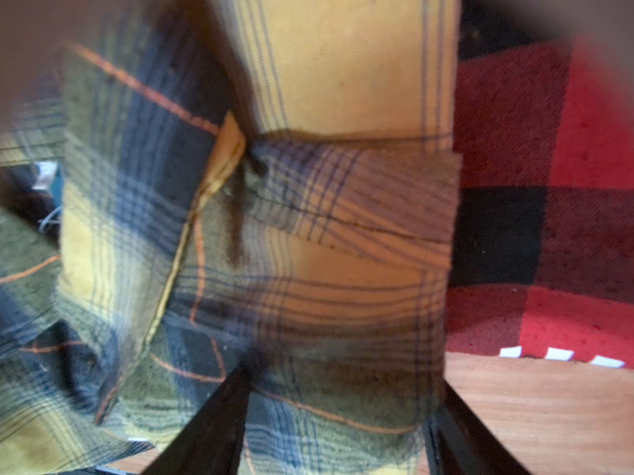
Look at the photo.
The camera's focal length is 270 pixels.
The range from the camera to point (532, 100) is 7 centimeters.
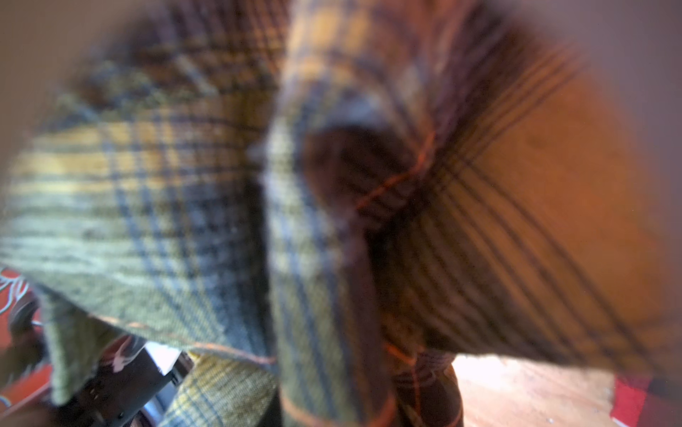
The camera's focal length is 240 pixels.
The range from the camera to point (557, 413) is 17 centimeters.
